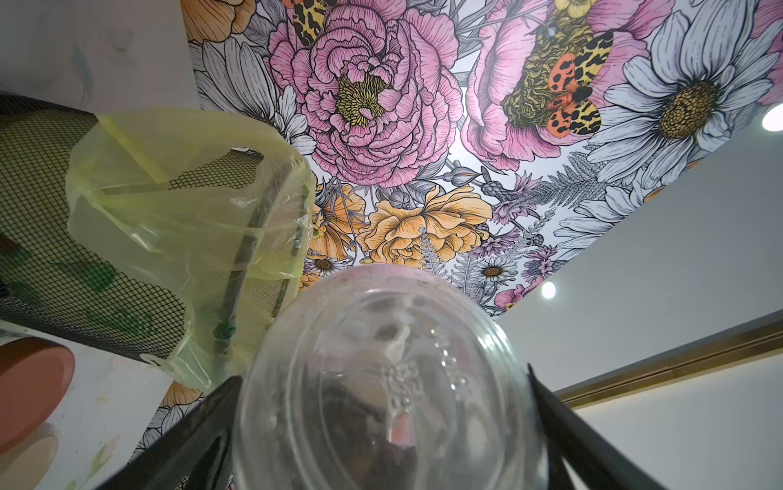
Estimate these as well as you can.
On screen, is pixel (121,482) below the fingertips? Yes.
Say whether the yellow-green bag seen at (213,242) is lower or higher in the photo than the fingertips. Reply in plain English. The yellow-green bag seen at (213,242) is higher in the photo.
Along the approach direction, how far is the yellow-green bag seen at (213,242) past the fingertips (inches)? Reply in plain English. Along where the gripper points, the separation between its tips and the yellow-green bag seen at (213,242) is 3.8 in.
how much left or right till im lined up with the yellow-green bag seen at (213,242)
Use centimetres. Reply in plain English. To line the gripper up with the yellow-green bag seen at (213,242), it needs to move 11.0 cm left.
